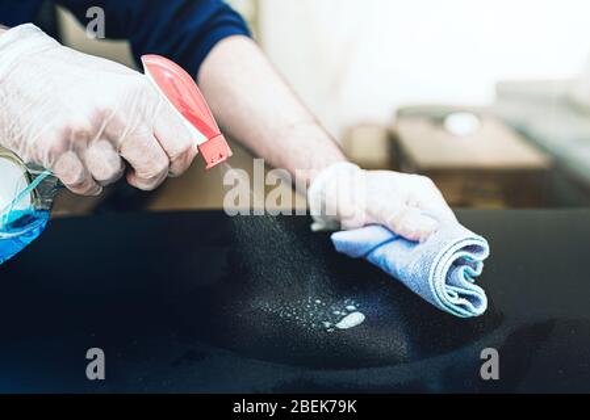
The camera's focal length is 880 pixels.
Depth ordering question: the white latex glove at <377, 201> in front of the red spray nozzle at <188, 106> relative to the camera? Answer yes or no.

No.

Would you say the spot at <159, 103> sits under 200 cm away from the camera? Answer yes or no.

Yes.

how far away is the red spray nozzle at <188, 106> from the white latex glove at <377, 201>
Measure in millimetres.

I get 232 mm.

